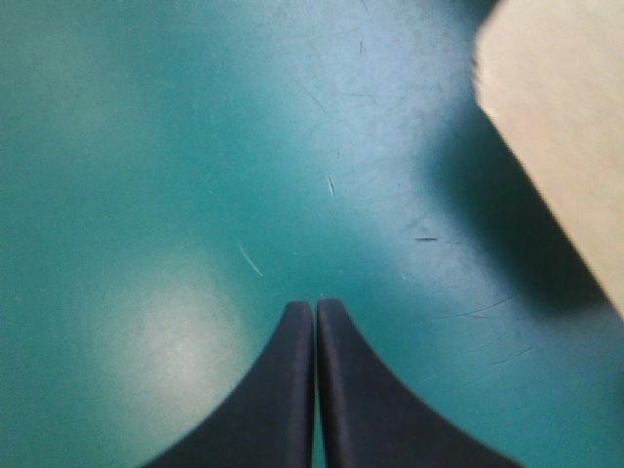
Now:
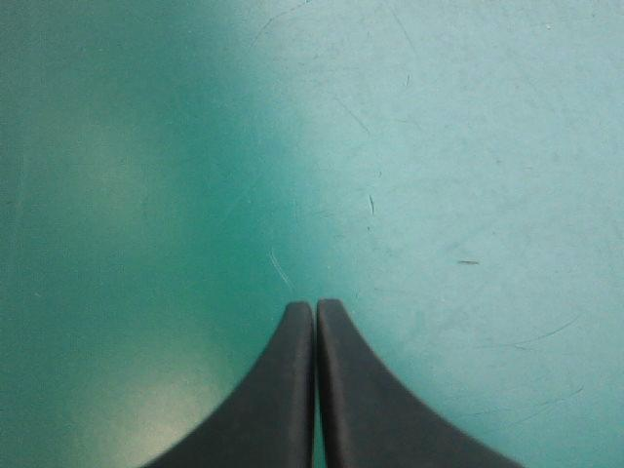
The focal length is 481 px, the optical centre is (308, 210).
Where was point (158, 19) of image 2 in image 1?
out of view
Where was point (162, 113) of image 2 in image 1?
[106, 100]
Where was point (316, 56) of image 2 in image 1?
[262, 23]
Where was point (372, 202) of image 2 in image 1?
[332, 184]
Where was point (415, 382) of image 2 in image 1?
[381, 354]
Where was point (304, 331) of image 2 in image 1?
on the gripper
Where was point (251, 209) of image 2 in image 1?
[212, 199]
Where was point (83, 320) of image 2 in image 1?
[64, 320]
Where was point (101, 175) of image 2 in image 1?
[54, 172]
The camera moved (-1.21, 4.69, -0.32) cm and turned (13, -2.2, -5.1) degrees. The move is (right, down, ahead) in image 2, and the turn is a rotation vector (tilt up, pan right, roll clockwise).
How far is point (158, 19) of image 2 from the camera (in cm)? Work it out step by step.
Match in image 1: out of view, so can't triangulate
Depth ≈ 29.1 cm
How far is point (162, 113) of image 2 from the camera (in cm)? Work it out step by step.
Match in image 1: (106, 100)
Lens distortion: small
With the camera's turn undone = (106, 100) rotated by (-13, 2.2, 5.1) degrees = (138, 196)
Shift in y = 196 - 113 = 83 px
Pixels from centre = 196 - 210 = -14 px
Depth = (focal length × move down - pixels from centre × move ahead) / shift = (481 × 4.69 - (-14) × (-0.32)) / 83 = (2255.89 - 4.48) / 83 = 2251.41 / 83 = 27.1 cm
